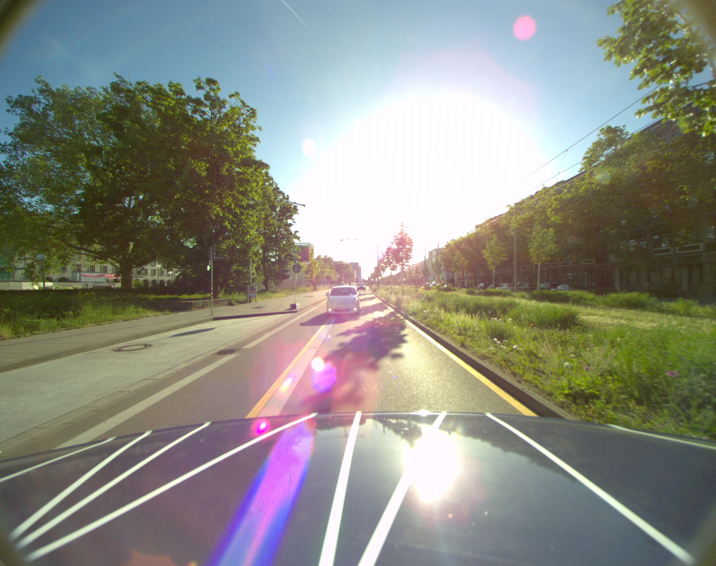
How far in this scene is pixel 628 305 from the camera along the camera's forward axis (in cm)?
1227

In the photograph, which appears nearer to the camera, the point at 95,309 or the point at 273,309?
the point at 95,309

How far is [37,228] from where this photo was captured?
21561mm

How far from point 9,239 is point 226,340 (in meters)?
29.3

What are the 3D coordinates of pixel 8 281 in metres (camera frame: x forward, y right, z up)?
(53.35, -74.53, 0.93)

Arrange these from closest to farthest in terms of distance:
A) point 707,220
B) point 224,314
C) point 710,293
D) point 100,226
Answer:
point 224,314 < point 100,226 < point 707,220 < point 710,293

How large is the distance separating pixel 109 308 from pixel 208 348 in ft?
22.0

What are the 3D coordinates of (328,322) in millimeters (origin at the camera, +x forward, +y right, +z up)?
(11272, -1386, -1626)

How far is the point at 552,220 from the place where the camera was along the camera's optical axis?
94.9 ft

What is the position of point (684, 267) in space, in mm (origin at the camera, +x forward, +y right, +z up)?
(28146, 36384, 2091)

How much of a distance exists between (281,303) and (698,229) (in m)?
40.2

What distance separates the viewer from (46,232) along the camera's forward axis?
2193 cm

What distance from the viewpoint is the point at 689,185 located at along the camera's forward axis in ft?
77.4

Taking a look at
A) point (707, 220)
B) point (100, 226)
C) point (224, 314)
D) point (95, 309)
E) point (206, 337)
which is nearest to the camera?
point (206, 337)

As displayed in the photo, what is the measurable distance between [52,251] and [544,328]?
41.0 m

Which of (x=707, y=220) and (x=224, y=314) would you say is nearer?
(x=224, y=314)

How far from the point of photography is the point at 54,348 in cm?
636

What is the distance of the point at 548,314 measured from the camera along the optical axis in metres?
7.01

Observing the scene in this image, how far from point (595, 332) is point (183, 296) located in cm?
2331

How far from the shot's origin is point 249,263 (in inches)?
756

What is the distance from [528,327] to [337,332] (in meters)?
5.85

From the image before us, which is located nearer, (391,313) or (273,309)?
(391,313)

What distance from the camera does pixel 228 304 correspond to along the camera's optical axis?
1621cm
